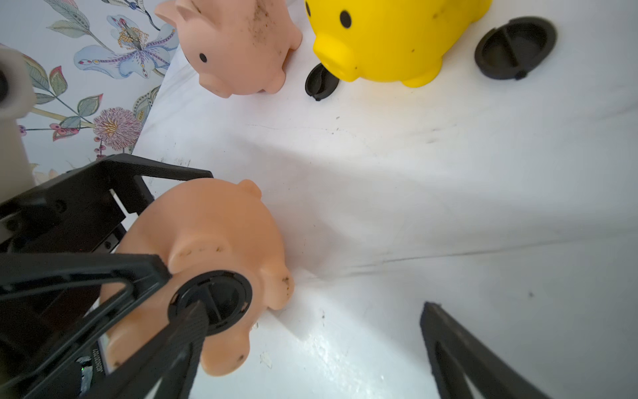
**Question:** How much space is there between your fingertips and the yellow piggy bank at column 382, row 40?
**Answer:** 12.9 centimeters.

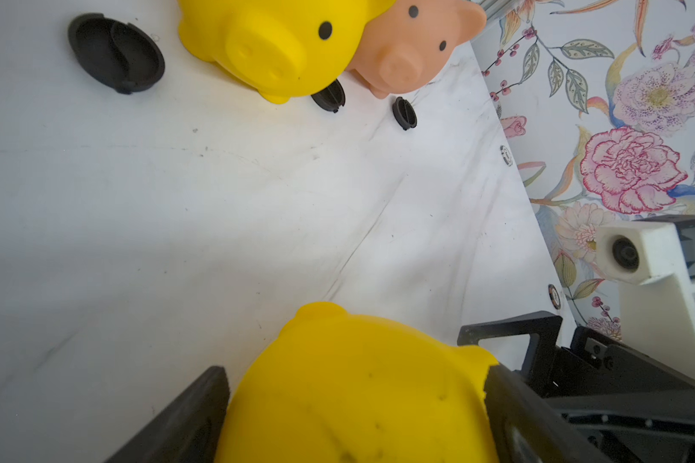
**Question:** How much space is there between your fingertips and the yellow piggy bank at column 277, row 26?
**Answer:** 14.0 centimeters.

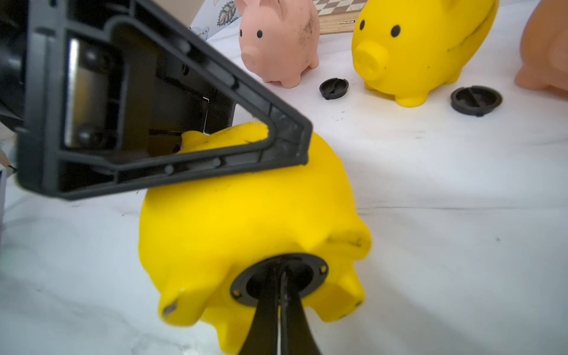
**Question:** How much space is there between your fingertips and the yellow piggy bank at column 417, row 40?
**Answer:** 18.8 centimeters.

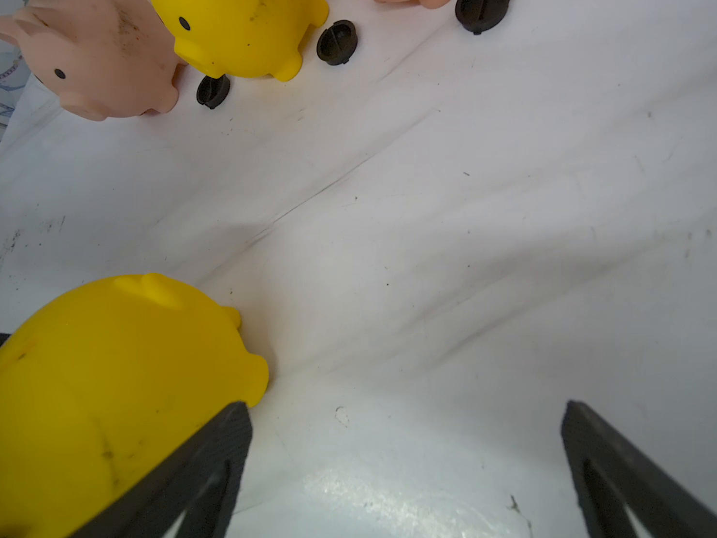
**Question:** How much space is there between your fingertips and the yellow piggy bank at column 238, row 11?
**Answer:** 24.1 centimeters.

